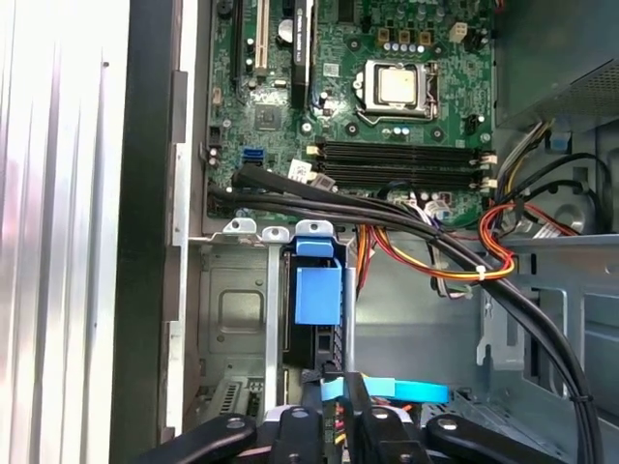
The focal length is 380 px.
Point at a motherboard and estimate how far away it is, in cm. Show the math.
Position in the image: (355, 97)
Edges: (209, 109), (491, 112)
Size in pixels = sqrt((491 - 209)**2 + (112 - 109)**2) = 282 px
True size ~ 24.4 cm
Depth = focal length * true size / size in pixels = 380 * 24.4 / 282 = 32.9 cm
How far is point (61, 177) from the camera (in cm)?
32.3
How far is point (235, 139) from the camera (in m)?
0.316
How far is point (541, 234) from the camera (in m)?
0.292
